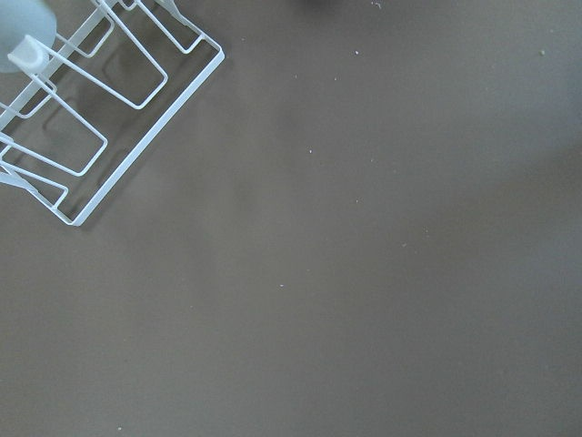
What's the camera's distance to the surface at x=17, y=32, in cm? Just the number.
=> 30.8
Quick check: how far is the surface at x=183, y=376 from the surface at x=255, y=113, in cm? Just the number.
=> 27.6
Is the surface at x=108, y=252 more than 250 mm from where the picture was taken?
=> yes
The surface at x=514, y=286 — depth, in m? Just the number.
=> 0.408
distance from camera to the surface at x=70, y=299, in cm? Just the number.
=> 43.6
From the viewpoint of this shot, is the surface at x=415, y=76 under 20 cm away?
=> no
